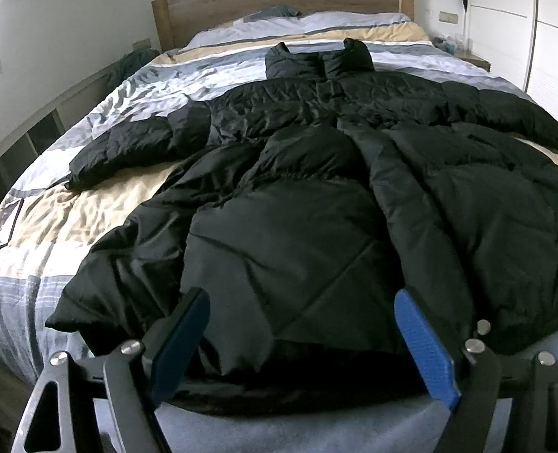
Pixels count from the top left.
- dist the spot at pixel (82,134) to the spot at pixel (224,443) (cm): 94
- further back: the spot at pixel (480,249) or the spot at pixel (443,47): spot at pixel (443,47)
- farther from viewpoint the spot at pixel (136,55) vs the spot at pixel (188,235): spot at pixel (136,55)
